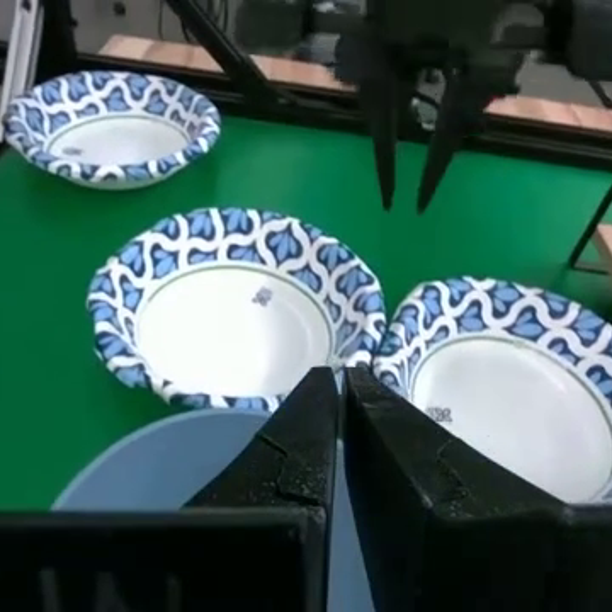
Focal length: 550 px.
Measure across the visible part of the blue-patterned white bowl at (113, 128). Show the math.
Physical size ≈ 18.0 cm
Edge pixels: (5, 130), (220, 130)
Size in the image = 220 − 5 = 215 px
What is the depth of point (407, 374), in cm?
34.1
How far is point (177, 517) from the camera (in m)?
0.035
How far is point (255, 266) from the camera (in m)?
0.409
